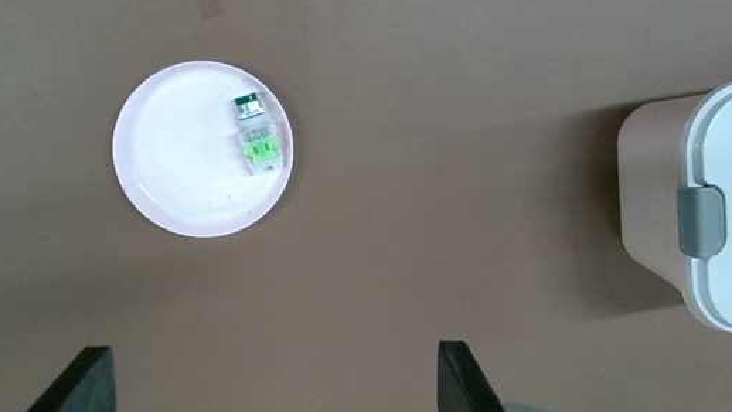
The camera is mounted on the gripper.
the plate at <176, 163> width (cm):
18.7
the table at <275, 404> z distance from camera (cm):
62.7
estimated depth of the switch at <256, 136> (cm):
56.1
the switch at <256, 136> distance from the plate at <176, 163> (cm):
9.3
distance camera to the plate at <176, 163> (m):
0.579
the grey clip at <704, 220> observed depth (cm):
48.7
